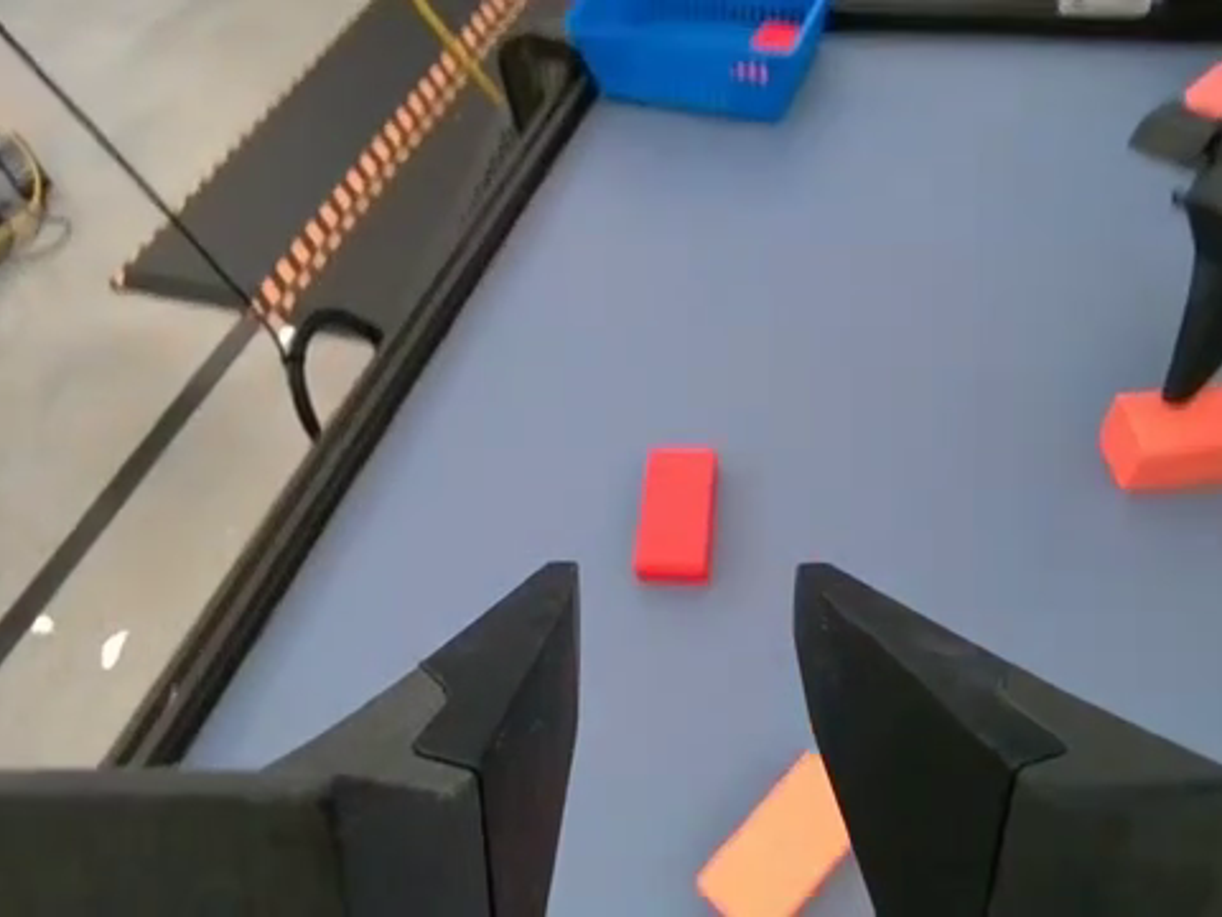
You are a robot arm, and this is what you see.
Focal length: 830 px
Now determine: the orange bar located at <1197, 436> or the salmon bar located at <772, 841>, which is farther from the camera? the orange bar
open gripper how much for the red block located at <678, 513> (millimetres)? about 32 millimetres
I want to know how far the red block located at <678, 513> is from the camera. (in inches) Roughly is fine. about 14 inches
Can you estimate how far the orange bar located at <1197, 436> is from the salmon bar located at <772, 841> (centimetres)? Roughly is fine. about 23 centimetres
